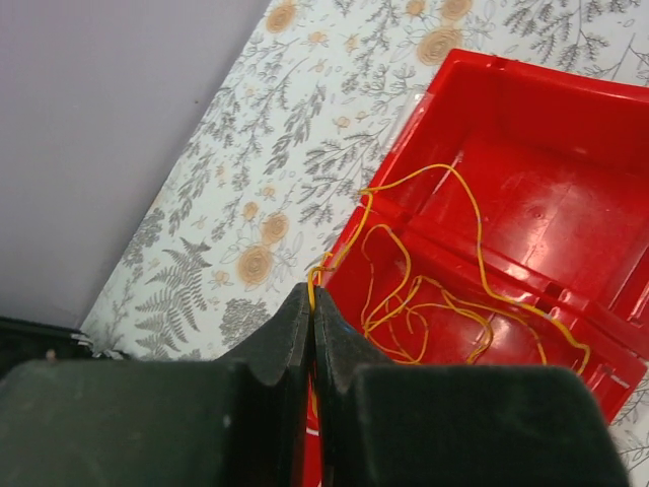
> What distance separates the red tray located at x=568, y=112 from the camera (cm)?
23.6 cm
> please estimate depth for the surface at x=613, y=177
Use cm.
26.3 cm
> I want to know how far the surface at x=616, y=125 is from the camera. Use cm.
22.5 cm
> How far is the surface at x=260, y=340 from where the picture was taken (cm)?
9.0 cm
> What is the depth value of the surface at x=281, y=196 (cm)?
39.2 cm
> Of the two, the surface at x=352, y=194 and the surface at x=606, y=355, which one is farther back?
The surface at x=352, y=194
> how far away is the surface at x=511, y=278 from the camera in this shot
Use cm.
20.9 cm
